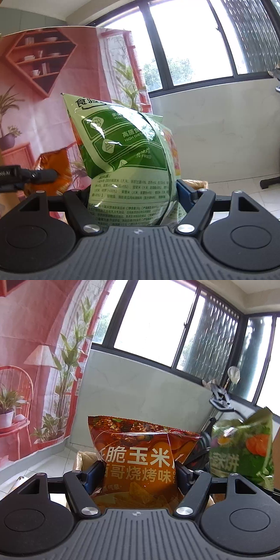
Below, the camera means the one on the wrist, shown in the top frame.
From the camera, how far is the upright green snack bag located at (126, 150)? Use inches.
3.8 in.
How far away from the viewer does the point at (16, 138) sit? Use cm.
75.6 cm.
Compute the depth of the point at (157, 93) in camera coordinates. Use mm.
1669 mm.
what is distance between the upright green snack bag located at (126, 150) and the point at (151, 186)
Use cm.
2.6 cm.
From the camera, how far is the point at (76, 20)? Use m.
1.645 m.
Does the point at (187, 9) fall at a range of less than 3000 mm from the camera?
Yes.
